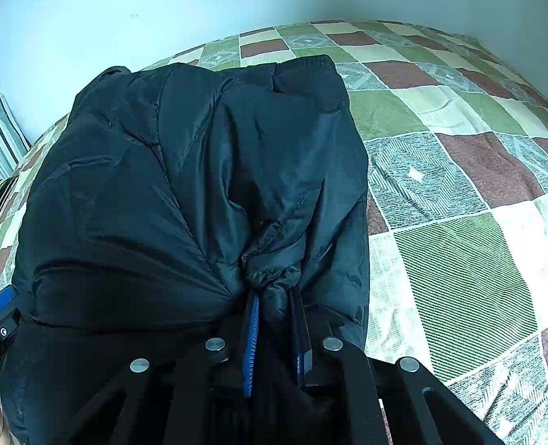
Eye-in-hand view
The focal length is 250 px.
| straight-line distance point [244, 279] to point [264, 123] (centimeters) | 7.8 |
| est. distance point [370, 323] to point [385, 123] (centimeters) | 20.1 |
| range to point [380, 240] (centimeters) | 15.4 |
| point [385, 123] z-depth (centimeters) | 22.9 |
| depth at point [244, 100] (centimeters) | 12.6 |
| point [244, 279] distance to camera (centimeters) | 11.3 |
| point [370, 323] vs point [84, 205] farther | point [370, 323] |
